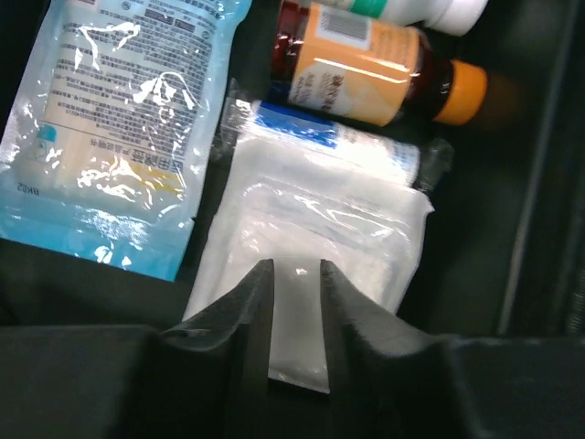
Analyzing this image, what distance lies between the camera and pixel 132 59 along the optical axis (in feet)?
0.511

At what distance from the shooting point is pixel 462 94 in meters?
0.163

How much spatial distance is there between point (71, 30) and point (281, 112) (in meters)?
0.099

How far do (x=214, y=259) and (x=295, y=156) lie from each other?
0.187ft

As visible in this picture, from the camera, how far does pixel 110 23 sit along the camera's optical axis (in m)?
0.154

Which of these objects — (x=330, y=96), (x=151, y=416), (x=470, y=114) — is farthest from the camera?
(x=470, y=114)

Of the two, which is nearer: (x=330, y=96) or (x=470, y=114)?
(x=330, y=96)

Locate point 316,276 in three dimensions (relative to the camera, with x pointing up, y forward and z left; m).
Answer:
(-0.022, 0.156, -0.007)

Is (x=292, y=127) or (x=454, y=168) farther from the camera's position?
(x=454, y=168)

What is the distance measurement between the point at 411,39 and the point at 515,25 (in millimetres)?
57

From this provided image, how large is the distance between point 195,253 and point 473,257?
0.423 feet

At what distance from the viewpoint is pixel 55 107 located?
156 millimetres

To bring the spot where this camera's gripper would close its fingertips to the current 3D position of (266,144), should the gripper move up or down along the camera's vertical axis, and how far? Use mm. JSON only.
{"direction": "up", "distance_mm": 52}

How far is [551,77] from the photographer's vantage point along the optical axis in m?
0.136

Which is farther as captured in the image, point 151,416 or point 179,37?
point 179,37

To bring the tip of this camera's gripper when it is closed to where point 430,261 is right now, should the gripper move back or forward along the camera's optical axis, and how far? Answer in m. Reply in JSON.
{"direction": "forward", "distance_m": 0.033}

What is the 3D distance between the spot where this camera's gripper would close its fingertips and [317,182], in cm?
3.8

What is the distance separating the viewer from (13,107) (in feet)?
0.512

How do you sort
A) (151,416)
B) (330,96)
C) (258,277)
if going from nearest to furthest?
(151,416)
(258,277)
(330,96)

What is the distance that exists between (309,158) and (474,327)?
0.094 metres

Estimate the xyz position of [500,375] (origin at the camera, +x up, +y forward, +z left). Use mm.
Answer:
(-13, 31, -18)

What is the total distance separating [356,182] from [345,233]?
2.3 centimetres

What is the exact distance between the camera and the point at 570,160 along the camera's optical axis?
0.403ft

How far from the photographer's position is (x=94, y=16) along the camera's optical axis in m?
0.154

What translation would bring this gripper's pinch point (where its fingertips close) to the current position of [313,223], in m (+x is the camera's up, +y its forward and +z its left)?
(0.019, 0.005, -0.007)

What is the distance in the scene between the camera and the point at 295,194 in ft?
0.507

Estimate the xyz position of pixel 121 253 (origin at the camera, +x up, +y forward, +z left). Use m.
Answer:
(-0.013, 0.160, 0.080)
